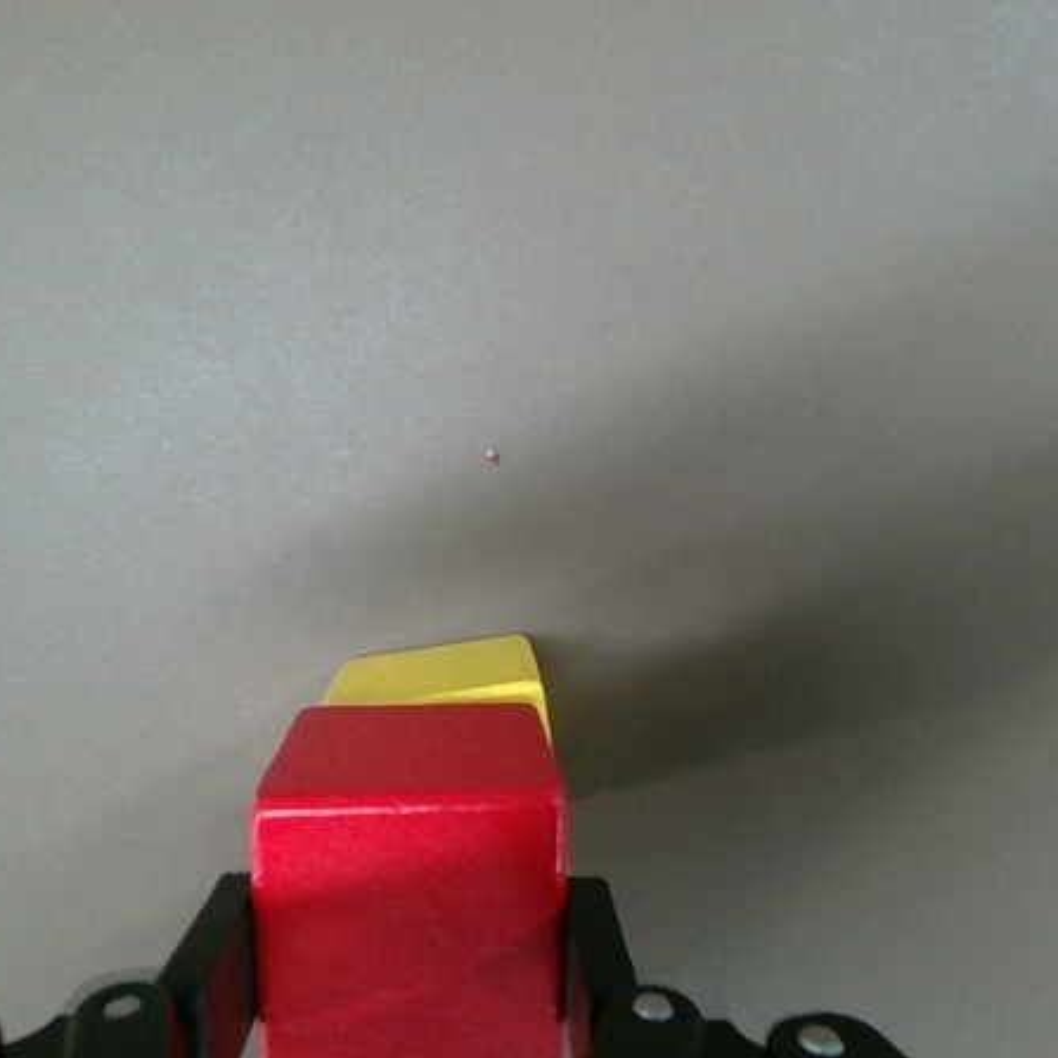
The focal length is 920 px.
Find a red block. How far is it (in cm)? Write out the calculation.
Position in the image: (405, 822)
Opposite edges: (254, 893), (564, 888)
Span in pixels = sqrt((564 - 254)**2 + (893 - 888)**2) = 310 px
Actual span ~ 4.8 cm
Depth = focal length * actual span / span in pixels = 920 * 4.8 / 310 = 14.2 cm
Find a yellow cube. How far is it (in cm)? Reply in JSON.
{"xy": [495, 668], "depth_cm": 22.0}
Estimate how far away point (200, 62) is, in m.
0.222
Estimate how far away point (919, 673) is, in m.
0.250
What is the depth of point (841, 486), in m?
0.242
